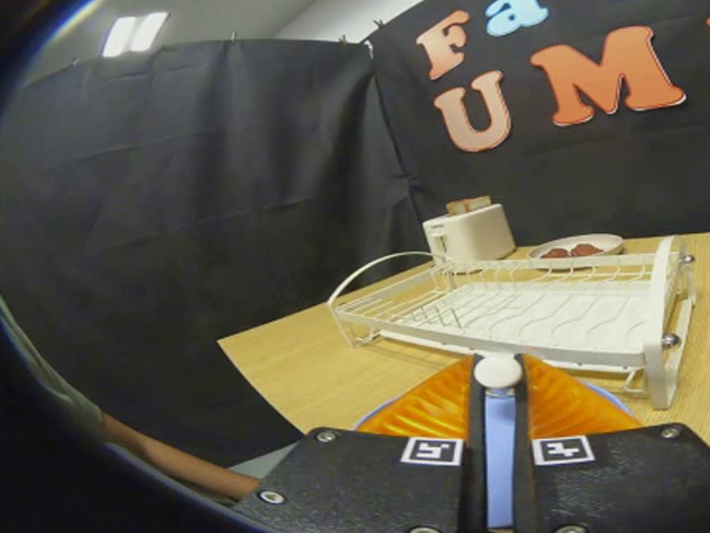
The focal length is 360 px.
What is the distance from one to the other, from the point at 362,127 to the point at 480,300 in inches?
36.84

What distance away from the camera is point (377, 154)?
1219mm

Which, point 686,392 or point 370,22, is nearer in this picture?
point 686,392

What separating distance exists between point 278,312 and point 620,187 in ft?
3.498

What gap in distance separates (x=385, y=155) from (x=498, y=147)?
457mm

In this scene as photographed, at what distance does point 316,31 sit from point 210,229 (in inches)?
54.75

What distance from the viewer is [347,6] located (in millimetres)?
1320

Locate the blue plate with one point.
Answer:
(500, 452)

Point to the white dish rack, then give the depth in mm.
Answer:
(533,314), 440 mm

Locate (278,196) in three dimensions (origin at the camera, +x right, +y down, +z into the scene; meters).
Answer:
(-0.260, -0.246, 1.135)

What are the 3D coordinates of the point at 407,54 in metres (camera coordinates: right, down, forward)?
(0.115, -0.833, 1.035)

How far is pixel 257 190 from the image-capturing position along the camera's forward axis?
1.106 meters

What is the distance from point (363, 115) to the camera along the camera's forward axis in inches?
47.89

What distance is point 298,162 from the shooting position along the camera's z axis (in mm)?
1151

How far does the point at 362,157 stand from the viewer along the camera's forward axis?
1.232m

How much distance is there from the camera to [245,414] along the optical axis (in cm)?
112.6

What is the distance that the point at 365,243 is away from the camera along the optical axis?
4.146 feet

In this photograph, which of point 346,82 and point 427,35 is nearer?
point 427,35

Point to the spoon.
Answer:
(499,371)

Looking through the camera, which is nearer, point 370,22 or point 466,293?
point 466,293
